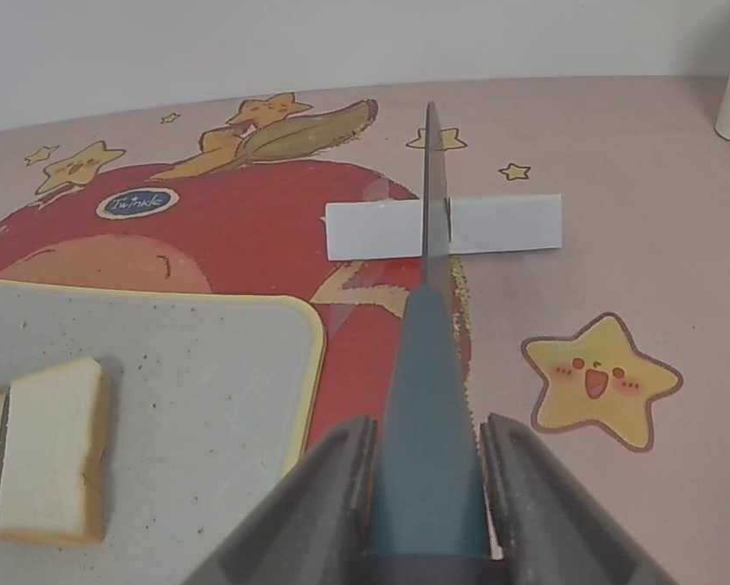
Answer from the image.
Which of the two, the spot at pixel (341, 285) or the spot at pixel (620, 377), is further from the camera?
spot at pixel (341, 285)

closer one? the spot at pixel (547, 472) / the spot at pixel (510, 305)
spot at pixel (547, 472)

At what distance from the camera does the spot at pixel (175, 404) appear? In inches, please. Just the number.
7

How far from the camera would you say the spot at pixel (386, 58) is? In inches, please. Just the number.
15

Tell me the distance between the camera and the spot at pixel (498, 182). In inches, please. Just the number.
10

